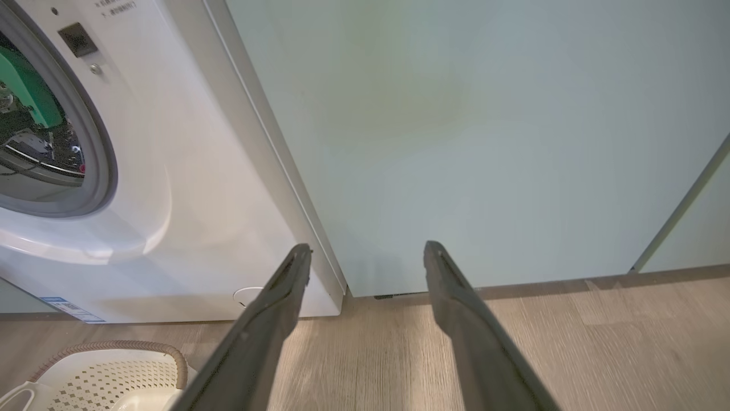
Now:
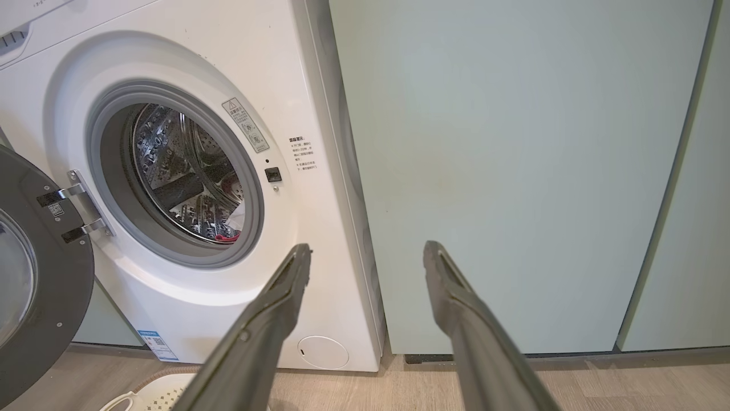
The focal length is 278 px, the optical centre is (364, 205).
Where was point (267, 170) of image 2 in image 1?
[63, 32]
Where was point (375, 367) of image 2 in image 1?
[336, 311]
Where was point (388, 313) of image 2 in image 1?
[340, 254]
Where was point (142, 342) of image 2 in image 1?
[54, 308]
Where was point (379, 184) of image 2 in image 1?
[280, 35]
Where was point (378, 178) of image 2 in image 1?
[275, 21]
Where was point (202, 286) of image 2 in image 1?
[79, 241]
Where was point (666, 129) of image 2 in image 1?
out of view
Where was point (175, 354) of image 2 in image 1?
[98, 316]
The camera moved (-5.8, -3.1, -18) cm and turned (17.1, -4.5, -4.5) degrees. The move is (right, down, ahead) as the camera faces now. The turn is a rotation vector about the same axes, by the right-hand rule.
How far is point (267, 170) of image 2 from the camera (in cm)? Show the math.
Same point in image 1: (63, 32)
Lens distortion: too large to triangulate
Depth ≈ 42.9 cm
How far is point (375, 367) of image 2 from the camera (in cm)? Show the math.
Same point in image 1: (336, 311)
Lens distortion: small
Corrected for the turn = (336, 311) rotated by (-17.1, 4.5, 4.5) degrees = (342, 418)
Disparity in y = 418 - 367 = 51 px
Pixels from centre = 418 - 205 = 213 px
Depth = (focal length * move down - pixels from centre * move ahead) / disparity = (278 * (-3.1) - 213 * (-18)) / 51 = (-861.8 - (-3834)) / 51 = 2972.2 / 51 = 58.3 cm
